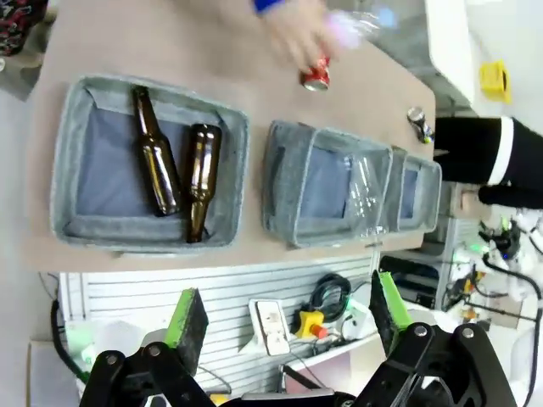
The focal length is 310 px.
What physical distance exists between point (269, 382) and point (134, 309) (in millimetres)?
516

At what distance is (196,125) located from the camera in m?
0.464

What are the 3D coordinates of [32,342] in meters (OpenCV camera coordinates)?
(-1.030, 0.577, 0.942)

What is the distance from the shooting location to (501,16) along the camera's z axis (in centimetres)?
149.9

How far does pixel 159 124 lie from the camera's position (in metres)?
0.454

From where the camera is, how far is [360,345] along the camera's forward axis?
105.3cm

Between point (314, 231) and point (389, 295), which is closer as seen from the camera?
point (389, 295)

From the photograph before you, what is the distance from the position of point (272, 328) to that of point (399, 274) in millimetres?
2054

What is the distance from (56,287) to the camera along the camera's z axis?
3.351 ft

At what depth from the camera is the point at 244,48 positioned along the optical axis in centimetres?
53.2

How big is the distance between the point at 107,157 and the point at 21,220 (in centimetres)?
92.0

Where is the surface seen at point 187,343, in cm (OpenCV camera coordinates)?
(-3.2, 5.2, 10.7)

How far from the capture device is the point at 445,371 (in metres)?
0.086

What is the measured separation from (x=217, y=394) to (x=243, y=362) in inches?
4.73

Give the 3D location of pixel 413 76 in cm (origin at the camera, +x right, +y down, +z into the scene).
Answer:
(48.9, -45.4, 92.2)

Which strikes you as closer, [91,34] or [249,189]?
[91,34]

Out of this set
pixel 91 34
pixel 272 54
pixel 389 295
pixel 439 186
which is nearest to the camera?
pixel 389 295

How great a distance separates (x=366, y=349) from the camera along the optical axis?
107.8cm

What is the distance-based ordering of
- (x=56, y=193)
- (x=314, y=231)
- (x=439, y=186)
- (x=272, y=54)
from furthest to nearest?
1. (x=439, y=186)
2. (x=314, y=231)
3. (x=272, y=54)
4. (x=56, y=193)

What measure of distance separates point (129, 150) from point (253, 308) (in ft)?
1.698

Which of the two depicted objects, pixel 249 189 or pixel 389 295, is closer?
pixel 389 295

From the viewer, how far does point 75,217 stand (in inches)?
15.38
